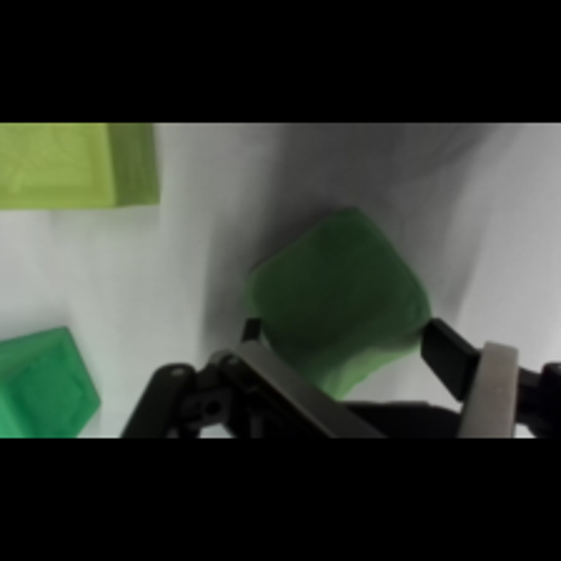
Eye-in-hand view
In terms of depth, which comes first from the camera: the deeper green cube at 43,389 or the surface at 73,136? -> surface at 73,136
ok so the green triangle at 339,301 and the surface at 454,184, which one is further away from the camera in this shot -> surface at 454,184
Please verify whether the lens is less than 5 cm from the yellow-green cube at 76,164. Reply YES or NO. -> NO
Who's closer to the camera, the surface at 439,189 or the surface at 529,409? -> surface at 529,409
